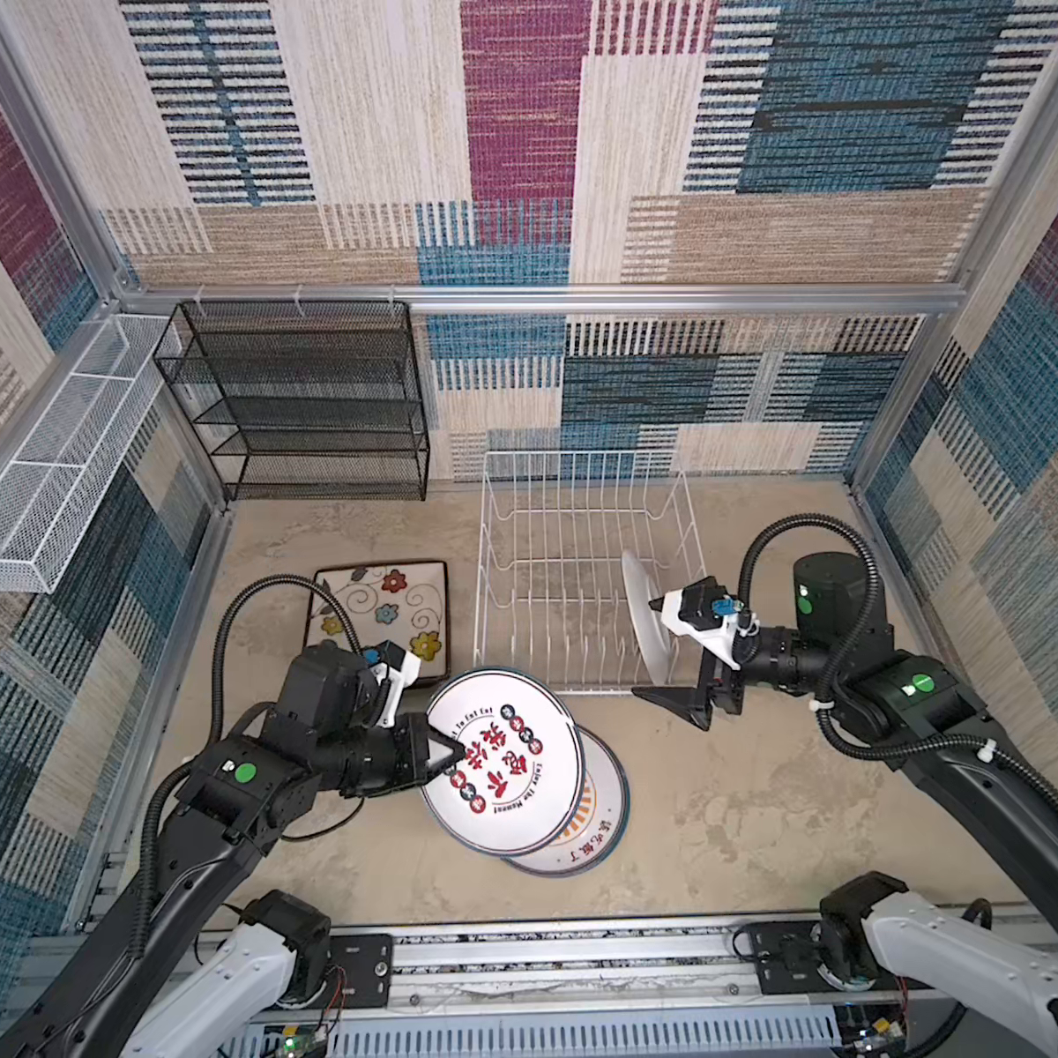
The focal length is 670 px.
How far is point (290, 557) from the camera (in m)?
1.137
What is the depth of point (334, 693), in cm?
57.1
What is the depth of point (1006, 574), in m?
0.906
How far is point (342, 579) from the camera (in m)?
1.051
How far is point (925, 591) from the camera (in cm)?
108.6
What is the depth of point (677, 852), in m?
0.832
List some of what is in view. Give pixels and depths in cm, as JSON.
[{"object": "black mesh shelf rack", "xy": [290, 400], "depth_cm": 111.7}]
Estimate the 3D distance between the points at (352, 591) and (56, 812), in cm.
45.9
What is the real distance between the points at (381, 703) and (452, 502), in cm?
65.0
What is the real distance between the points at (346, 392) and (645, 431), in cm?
52.2
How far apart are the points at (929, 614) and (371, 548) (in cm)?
91.9
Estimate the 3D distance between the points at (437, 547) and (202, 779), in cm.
67.2
